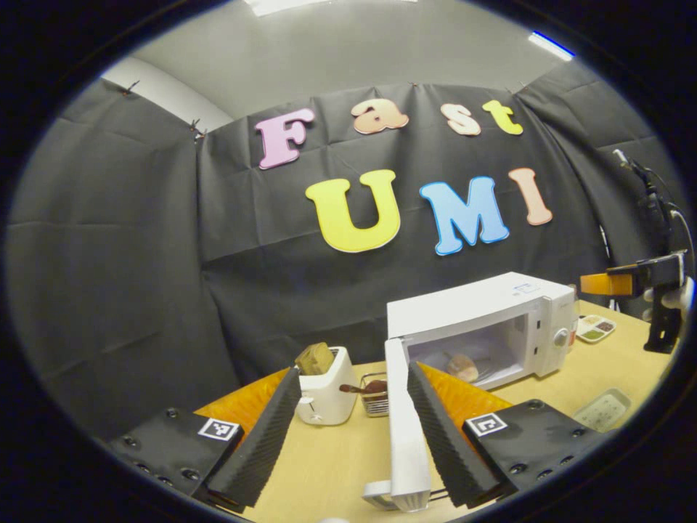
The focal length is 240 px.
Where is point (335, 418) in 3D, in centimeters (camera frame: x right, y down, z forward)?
(-3.0, 42.6, 43.8)

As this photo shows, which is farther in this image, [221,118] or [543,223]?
[221,118]

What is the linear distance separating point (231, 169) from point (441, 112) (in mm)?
1066

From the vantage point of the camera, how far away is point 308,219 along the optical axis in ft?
2.769

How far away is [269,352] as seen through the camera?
2.638 ft

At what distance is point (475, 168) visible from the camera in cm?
83.8

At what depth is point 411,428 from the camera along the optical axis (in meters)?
0.174

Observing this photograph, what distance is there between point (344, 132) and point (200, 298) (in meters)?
0.984

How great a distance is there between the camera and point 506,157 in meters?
0.823

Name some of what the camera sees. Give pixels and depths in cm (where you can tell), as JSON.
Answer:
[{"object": "white toaster", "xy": [324, 388], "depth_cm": 43.0}, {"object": "white microwave", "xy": [480, 316], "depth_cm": 38.6}, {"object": "small wire basket", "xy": [377, 396]}]

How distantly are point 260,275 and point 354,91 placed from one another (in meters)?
1.131

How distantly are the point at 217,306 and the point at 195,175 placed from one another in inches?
26.98

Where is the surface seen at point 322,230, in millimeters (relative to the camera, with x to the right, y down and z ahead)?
(-94, -128, 835)

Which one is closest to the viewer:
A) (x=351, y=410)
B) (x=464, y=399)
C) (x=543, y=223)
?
(x=464, y=399)

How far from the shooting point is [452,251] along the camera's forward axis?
827 mm

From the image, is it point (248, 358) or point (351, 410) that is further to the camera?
point (248, 358)

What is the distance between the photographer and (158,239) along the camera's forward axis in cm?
60.2

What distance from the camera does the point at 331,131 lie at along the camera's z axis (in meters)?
0.903
